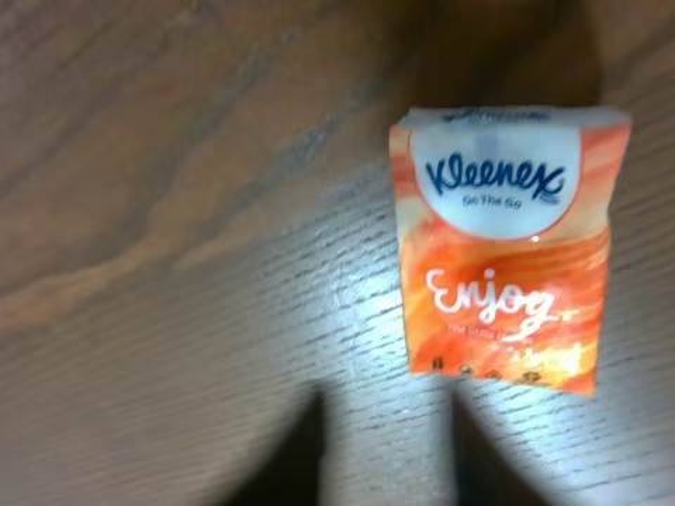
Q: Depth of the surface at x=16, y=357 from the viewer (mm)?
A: 212 millimeters
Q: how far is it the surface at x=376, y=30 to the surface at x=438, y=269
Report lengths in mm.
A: 66 millimeters
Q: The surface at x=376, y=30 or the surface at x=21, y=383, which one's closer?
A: the surface at x=376, y=30
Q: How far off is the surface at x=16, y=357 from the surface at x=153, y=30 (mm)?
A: 161 millimeters
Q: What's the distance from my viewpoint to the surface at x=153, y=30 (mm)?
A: 134 millimeters
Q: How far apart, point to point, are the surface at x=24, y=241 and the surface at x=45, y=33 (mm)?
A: 78 millimeters
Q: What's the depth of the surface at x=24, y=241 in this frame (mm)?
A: 181 millimeters
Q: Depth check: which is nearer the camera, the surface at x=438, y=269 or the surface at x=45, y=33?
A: the surface at x=438, y=269
